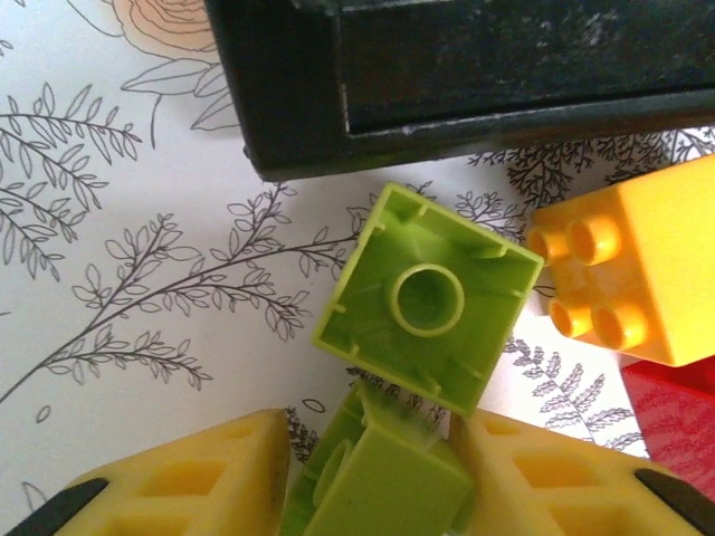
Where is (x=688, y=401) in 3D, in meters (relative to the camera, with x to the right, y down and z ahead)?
(0.064, 0.026, 0.084)

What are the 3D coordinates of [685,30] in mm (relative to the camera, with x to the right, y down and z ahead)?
(47, -35, 63)

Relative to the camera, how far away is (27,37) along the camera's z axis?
0.09m

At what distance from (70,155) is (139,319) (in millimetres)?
39

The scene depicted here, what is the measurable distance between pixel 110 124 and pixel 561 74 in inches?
3.57

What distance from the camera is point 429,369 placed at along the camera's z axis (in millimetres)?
82

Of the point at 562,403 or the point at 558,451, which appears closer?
the point at 558,451

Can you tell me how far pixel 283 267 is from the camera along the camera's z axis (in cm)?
9.7

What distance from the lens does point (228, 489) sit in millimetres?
61

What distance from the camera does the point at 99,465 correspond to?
94 millimetres

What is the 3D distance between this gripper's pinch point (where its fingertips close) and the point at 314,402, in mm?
14

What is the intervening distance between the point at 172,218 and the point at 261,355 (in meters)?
0.04

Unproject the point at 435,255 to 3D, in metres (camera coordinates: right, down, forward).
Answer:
(0.015, -0.003, 0.088)

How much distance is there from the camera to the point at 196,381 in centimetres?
9.6

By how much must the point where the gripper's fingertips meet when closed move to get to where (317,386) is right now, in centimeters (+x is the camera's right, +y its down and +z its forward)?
(-1.2, -0.8, 0.4)

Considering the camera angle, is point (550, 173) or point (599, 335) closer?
point (599, 335)

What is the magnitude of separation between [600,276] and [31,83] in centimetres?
12.4

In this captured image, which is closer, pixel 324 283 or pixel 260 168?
pixel 260 168

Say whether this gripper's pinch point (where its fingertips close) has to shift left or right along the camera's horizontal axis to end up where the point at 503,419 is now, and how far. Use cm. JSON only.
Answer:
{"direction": "right", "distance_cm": 2.5}

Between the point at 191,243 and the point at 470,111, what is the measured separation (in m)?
0.06

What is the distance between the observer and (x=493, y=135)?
70mm

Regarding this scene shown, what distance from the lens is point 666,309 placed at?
0.230ft

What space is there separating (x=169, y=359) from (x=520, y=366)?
79 millimetres

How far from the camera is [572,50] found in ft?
0.21
